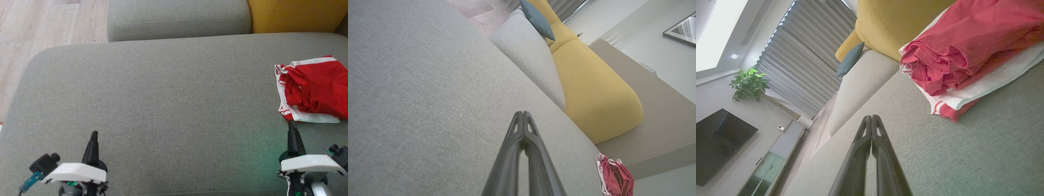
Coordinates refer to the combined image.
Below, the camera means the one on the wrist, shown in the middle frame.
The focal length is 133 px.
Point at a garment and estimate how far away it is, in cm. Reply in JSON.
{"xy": [615, 176], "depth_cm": 43.2}
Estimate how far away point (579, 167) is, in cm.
35.8
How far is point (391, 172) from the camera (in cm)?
11.1
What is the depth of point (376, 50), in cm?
14.5
